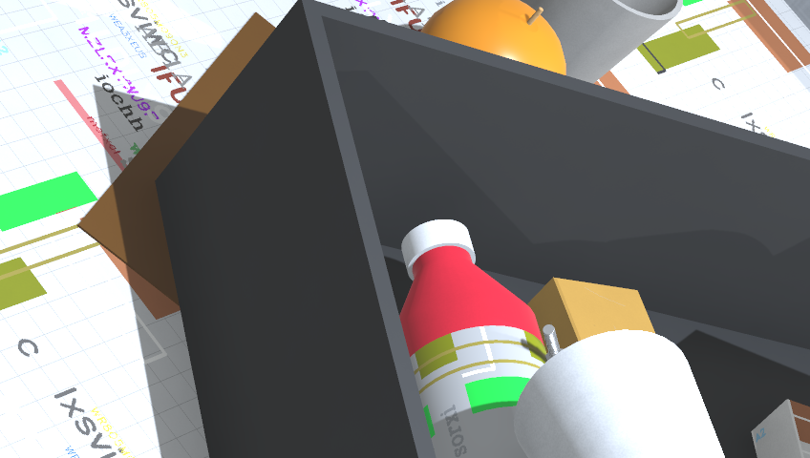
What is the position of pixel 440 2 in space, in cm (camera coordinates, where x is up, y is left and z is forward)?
(11.4, -1.8, 134.8)

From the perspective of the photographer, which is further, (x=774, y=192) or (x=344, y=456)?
(x=774, y=192)

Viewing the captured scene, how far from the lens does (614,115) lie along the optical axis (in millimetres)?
1153

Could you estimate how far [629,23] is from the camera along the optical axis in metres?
1.282

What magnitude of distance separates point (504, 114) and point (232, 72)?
14.4 cm

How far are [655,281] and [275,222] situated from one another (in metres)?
0.272

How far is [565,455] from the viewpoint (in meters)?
0.993

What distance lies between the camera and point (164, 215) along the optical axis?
112.2 cm

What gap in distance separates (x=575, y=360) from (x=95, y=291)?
0.201 meters

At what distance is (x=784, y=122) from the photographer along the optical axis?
1.464 meters

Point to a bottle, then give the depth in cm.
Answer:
(466,344), 108.5 cm

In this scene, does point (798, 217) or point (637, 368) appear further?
point (798, 217)

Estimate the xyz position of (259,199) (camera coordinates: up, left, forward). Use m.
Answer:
(0.012, 0.058, 1.059)

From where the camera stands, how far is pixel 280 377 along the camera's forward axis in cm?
101.8

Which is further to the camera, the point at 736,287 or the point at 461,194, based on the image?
the point at 736,287

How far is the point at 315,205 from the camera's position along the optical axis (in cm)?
102.2

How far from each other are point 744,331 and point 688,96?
170mm

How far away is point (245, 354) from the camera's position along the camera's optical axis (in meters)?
1.043
